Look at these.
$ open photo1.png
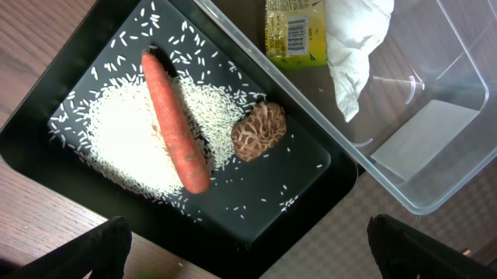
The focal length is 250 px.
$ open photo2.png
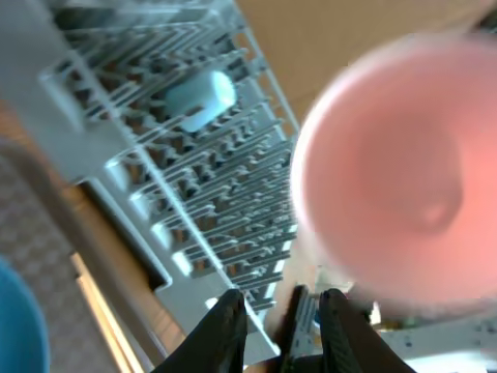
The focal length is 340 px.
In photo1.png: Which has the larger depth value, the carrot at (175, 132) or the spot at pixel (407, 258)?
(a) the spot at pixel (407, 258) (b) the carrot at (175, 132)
b
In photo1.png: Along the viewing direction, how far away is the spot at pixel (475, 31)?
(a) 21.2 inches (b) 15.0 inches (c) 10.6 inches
c
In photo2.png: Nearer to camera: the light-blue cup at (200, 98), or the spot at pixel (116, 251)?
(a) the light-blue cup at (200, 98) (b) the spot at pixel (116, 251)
b
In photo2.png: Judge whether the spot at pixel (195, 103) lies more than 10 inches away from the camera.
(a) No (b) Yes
b
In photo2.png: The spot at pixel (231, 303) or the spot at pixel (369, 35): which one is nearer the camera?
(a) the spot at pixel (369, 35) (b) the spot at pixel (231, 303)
b
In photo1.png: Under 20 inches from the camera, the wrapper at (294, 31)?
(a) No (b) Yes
b
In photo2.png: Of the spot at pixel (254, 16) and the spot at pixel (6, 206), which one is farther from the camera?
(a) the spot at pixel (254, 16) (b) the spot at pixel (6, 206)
a
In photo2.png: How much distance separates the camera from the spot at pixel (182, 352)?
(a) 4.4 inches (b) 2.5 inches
b
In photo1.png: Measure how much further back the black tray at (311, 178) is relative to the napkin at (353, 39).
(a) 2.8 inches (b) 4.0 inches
a
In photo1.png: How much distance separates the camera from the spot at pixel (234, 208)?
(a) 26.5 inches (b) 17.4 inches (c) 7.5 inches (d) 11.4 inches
d
